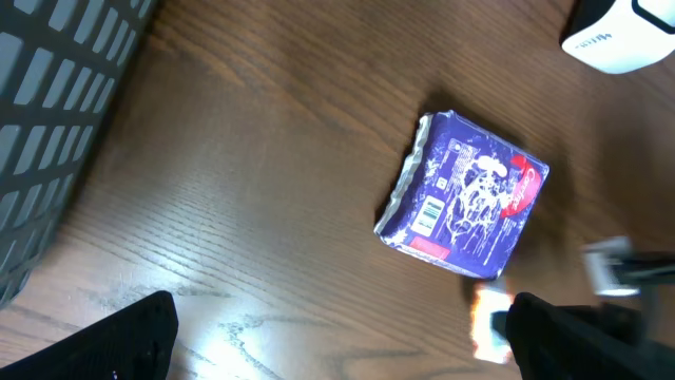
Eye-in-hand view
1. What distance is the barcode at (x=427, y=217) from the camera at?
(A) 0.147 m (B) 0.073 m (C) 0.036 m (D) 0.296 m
D
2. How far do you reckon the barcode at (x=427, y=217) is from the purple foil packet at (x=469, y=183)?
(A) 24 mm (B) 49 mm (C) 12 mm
B
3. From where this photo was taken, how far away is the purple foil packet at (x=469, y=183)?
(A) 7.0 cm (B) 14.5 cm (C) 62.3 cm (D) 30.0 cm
D
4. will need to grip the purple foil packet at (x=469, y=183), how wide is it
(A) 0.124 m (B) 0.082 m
A
